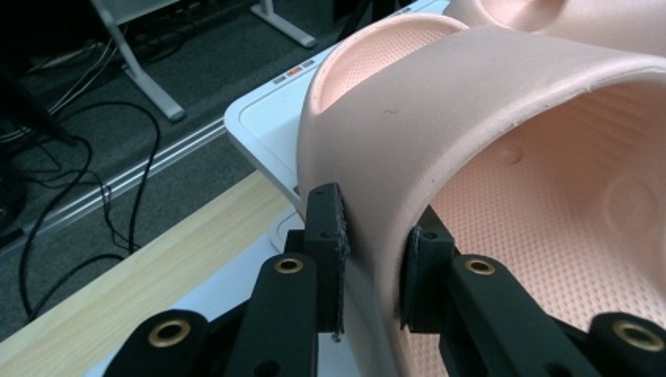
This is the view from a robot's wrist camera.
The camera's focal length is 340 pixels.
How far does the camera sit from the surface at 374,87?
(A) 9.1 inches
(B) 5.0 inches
(B) 5.0 inches

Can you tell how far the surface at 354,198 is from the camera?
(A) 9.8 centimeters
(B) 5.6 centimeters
(A) 9.8 centimeters

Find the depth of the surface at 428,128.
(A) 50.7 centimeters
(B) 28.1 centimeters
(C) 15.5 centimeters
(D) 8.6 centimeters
(D) 8.6 centimeters

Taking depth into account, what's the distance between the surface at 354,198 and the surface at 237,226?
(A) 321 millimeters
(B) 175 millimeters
(A) 321 millimeters

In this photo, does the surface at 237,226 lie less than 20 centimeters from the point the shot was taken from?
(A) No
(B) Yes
(A) No

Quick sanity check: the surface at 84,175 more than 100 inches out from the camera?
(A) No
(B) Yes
(A) No

